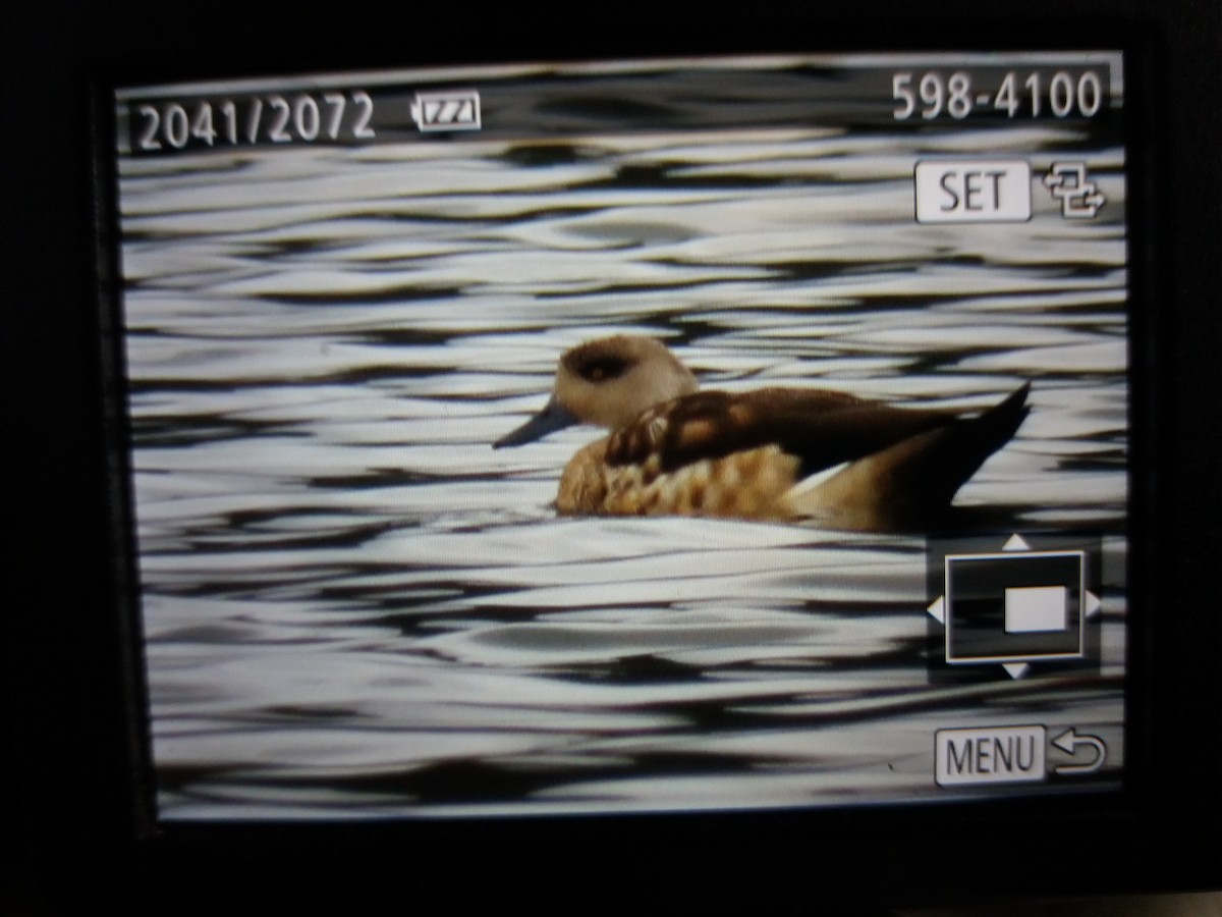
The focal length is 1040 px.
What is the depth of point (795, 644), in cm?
6.4
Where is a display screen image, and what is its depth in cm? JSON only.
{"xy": [627, 432], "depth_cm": 6.4}
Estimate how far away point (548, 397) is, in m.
0.063
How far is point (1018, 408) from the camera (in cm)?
6.4
